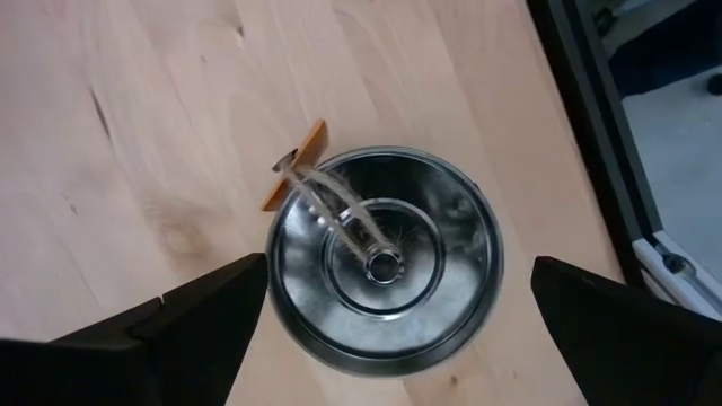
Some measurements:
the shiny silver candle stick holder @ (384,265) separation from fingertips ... 5 mm
